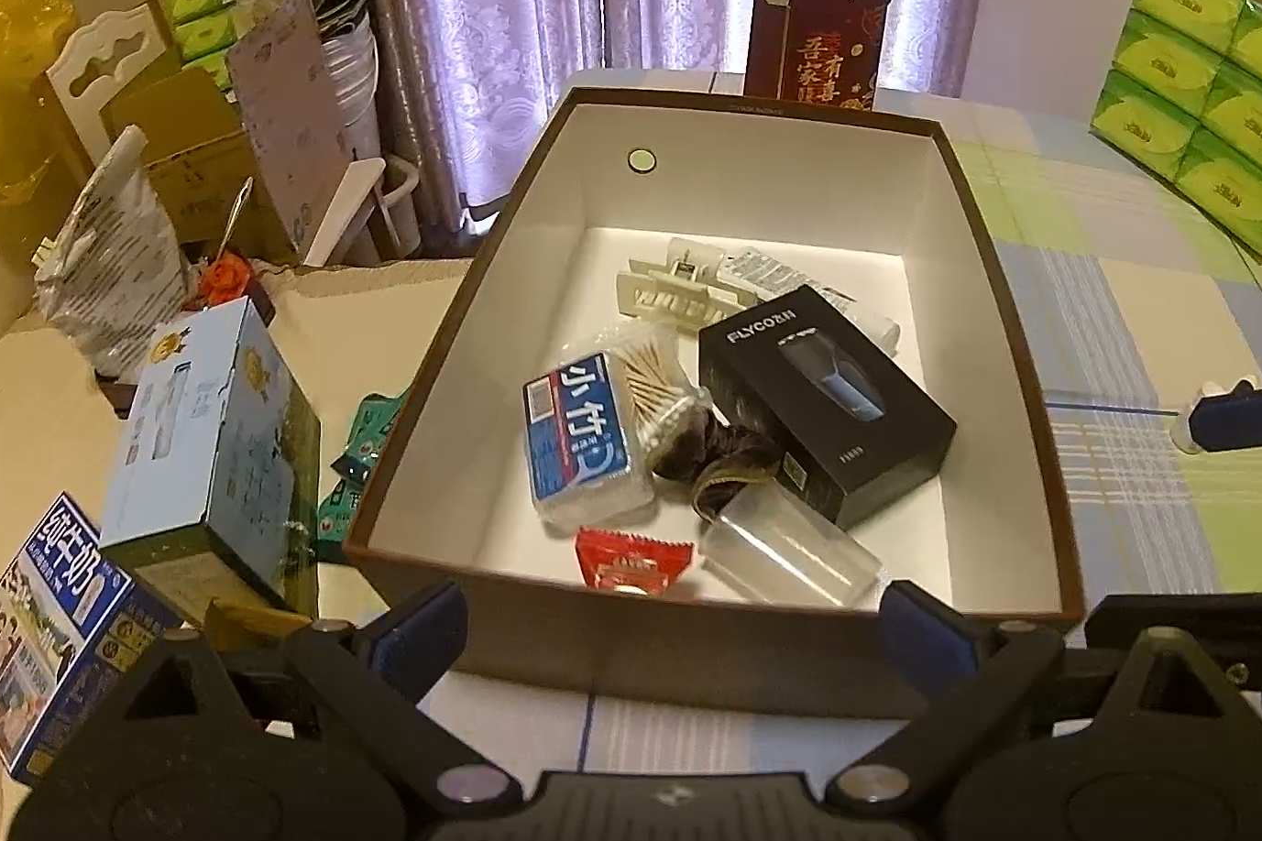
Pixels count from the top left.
Question: I need the brown scrunchie at the light blue carton located at x=213, y=432. Do I move it left or right in the picture? Return JSON.
Answer: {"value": "left"}

Question: Given that the red gift bag located at x=817, y=43 won't move, must the light blue carton located at x=213, y=432 go left or right to reach it? Return JSON.
Answer: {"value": "right"}

Question: Can you tell me if the red gift bag located at x=817, y=43 is right or left of the brown box located at x=1017, y=351 in this shot? Return JSON.
Answer: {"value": "left"}

Question: Imagine someone sliding the blue tissue pack over to the light blue carton located at x=213, y=432. Right or left, in the image? Return JSON.
Answer: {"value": "left"}

Question: The brown box located at x=1017, y=351 is fixed in place; which horizontal direction should the black shaver box located at x=827, y=405 be shifted to reach it? Return JSON.
Answer: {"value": "right"}

Question: which way does the red snack packet move in the image to get to the brown box located at x=1017, y=351, up or down? Return JSON.
Answer: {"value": "up"}

Question: Relative to the camera, is the light blue carton located at x=213, y=432 closer or farther than the brown box located at x=1017, y=351? Return JSON.
Answer: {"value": "farther"}

